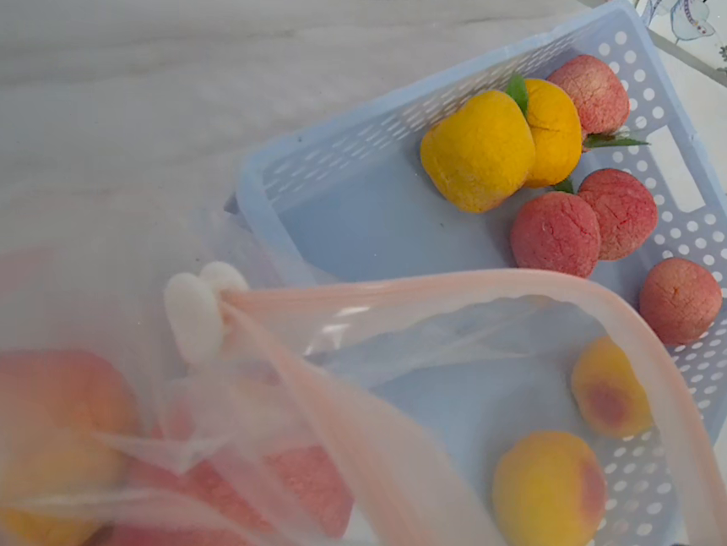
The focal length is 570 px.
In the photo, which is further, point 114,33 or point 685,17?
point 685,17

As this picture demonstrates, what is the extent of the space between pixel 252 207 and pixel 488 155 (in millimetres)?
145

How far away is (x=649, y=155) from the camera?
1.292 feet

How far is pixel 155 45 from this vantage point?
294 mm

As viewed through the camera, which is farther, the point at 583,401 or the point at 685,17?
the point at 685,17

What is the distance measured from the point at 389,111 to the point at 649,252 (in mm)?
290

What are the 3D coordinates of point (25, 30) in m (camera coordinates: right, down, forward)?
(-0.132, -0.093, 0.270)

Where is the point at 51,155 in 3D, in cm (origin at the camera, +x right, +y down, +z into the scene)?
(-11.9, -4.4, 26.3)

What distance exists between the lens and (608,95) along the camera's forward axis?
362mm

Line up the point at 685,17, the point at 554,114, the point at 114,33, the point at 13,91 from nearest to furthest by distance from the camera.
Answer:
1. the point at 13,91
2. the point at 114,33
3. the point at 554,114
4. the point at 685,17

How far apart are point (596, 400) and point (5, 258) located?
0.990ft

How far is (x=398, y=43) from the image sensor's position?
1.208 ft

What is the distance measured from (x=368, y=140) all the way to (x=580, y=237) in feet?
0.464

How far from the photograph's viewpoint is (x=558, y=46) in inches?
13.26

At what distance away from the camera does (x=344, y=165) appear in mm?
291

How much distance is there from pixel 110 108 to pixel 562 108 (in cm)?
23.7

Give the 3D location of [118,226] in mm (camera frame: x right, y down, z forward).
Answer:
(-97, -18, 267)

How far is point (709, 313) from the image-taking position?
0.380 meters

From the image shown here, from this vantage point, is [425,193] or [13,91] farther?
[425,193]

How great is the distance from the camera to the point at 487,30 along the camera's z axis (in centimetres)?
41.5

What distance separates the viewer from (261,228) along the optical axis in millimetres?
206

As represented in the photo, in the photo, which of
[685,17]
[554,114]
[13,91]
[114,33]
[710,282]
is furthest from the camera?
[685,17]

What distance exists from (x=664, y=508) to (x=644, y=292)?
0.171 meters
